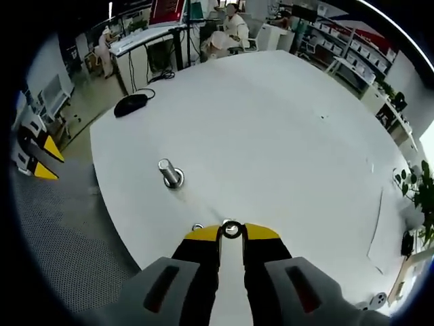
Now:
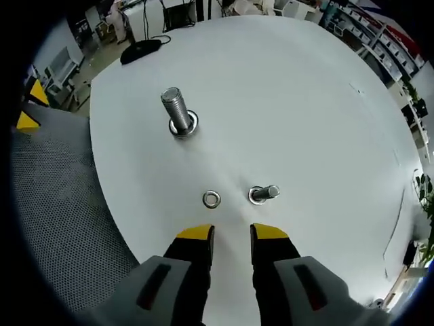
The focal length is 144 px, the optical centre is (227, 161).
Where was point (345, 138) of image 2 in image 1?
[306, 168]
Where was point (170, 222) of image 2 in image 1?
[172, 248]
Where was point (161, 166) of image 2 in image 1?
[161, 209]
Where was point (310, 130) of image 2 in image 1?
[271, 170]
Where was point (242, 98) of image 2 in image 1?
[215, 152]
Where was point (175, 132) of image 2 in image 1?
[169, 185]
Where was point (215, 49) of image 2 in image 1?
[193, 104]
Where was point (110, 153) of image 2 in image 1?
[119, 199]
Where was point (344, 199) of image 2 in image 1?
[307, 218]
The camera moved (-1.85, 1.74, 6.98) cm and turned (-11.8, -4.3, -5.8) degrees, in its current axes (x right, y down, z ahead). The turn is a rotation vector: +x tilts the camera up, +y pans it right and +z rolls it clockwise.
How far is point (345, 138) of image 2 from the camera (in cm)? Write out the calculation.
In image 1: (306, 168)
Lens distortion: too large to triangulate
Depth by eye ≈ 18.3 cm
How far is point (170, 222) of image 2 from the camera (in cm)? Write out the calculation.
In image 1: (172, 248)
Lens distortion: too large to triangulate
Depth by eye ≈ 14.1 cm
